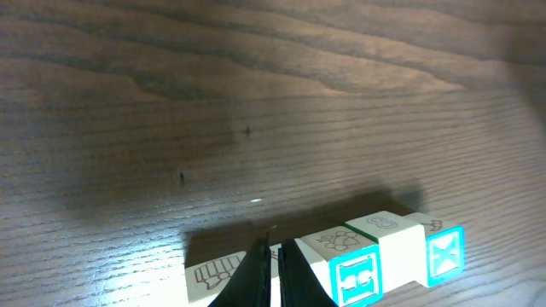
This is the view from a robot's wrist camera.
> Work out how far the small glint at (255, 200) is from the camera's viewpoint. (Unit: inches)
Around 5.7 inches
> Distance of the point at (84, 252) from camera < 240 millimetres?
Yes
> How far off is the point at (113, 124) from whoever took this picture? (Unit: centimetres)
Around 11.8 centimetres
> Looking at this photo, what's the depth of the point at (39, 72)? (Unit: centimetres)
Around 10.7 centimetres
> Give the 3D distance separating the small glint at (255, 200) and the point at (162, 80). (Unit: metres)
Around 0.073 metres
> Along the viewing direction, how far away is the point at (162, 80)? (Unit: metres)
Around 0.124 metres
